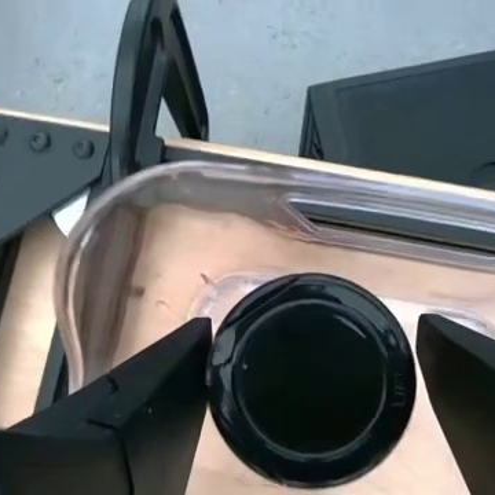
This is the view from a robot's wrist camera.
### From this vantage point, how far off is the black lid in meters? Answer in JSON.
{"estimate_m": 0.090}

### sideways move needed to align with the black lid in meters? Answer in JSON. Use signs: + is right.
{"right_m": -0.002}

